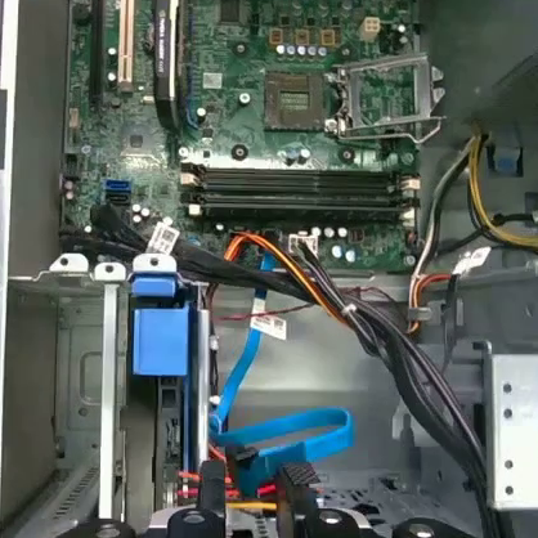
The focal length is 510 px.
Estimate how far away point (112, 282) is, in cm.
20.9
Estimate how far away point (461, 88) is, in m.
0.319
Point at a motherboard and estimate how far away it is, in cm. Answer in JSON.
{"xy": [259, 102], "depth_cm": 35.7}
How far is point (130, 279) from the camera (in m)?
0.207
